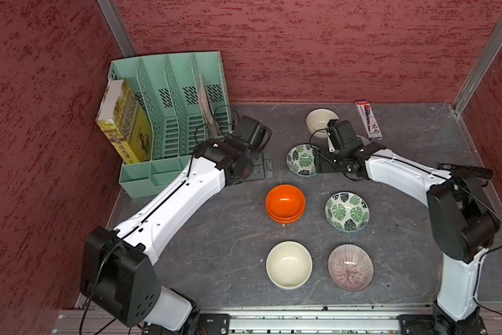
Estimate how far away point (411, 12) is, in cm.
97.1
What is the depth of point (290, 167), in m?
0.997
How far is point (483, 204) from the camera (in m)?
0.533
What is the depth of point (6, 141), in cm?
62.7
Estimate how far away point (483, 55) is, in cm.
106.8
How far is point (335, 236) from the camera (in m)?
0.907
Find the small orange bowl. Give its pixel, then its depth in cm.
(284, 203), 92.4 cm
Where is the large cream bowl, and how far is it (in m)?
(289, 264), 0.839 m
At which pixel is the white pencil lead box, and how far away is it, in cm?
(365, 109), 120.6 cm
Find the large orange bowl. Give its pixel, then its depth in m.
(281, 210), 0.908 m
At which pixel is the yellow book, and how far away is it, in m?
(121, 116), 0.869 m
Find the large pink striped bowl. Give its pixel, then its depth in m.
(350, 265), 0.839 m
